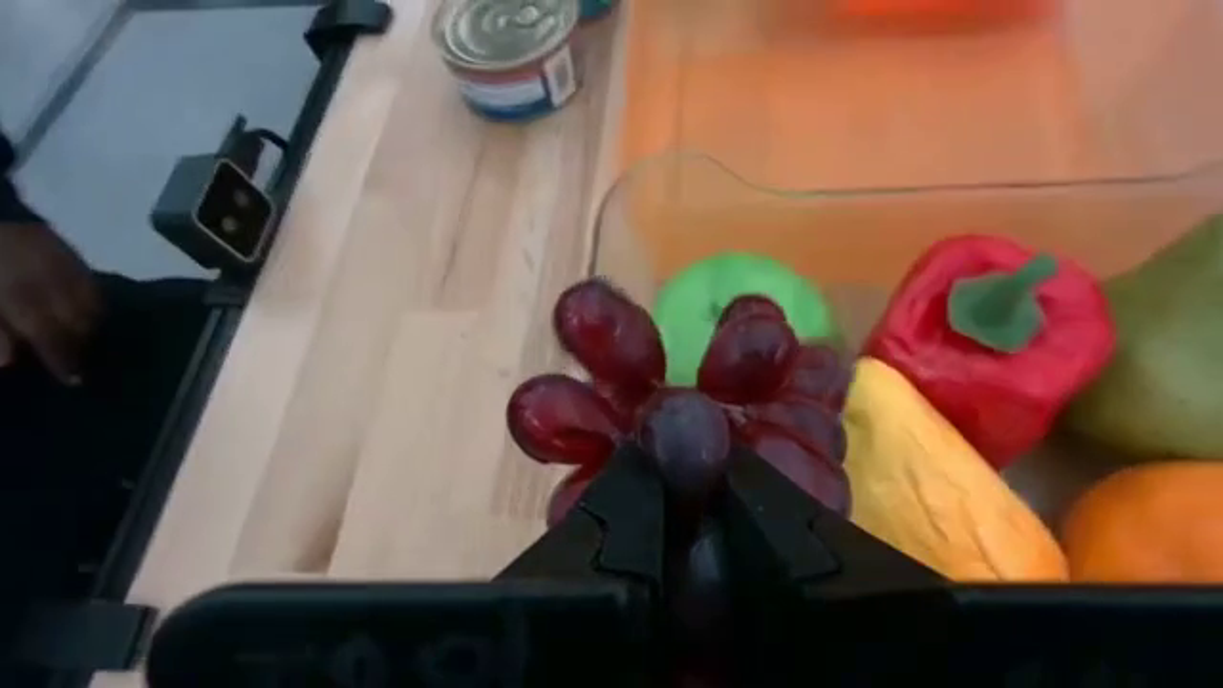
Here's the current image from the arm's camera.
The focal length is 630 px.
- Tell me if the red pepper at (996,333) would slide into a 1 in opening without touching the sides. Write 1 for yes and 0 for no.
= 0
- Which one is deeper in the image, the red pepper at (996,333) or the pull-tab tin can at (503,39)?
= pull-tab tin can
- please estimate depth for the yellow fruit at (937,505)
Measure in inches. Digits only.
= 7.2
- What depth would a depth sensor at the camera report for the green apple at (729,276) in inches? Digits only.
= 8.7
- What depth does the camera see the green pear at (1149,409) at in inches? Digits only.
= 7.9
